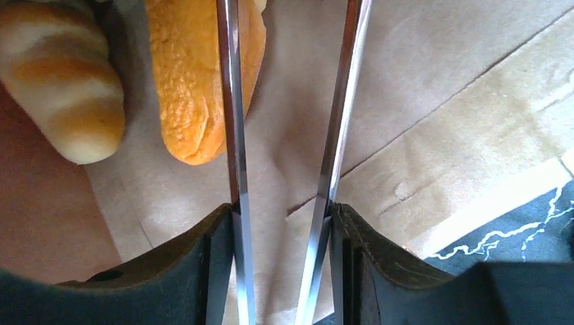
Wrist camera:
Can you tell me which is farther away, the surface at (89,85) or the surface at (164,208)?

the surface at (164,208)

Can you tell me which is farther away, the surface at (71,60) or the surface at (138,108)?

the surface at (138,108)

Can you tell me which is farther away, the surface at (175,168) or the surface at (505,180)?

the surface at (175,168)

